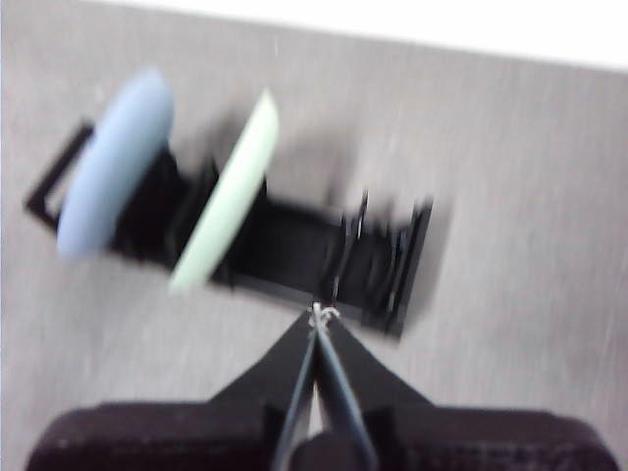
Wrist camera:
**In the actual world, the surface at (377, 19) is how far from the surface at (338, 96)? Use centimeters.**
About 13.6 cm.

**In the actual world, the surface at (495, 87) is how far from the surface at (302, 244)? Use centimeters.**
About 33.1 cm.

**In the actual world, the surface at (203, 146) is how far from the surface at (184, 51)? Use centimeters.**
About 18.5 cm.

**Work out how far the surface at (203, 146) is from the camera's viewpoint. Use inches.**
About 22.5 in.

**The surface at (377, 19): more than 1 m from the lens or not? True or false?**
False.

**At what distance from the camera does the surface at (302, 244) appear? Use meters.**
About 0.484 m.

